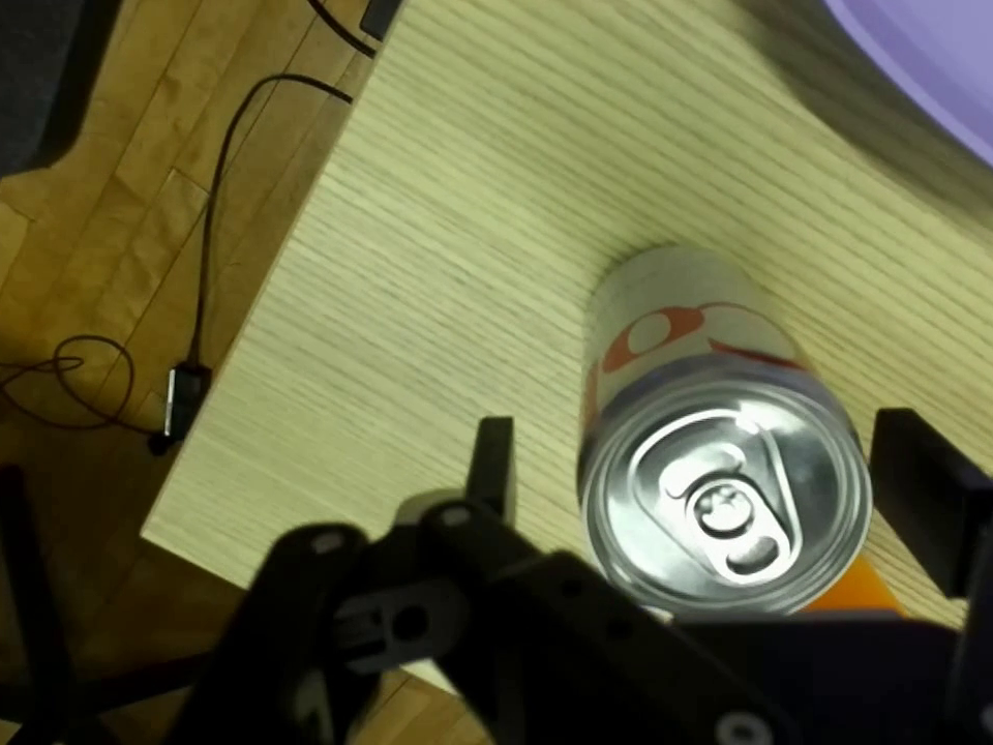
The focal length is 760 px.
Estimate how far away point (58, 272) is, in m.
1.051
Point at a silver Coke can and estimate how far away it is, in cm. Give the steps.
Pixel: (720, 467)
Edges: (581, 430), (852, 430)
Apparent size = 852 - 581 = 271 px
Real size ≈ 5.2 cm
Distance = focal length × real size / apparent size = 760 × 5.2 / 271 = 14.6 cm
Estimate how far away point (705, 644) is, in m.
0.088
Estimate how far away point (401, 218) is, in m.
0.229
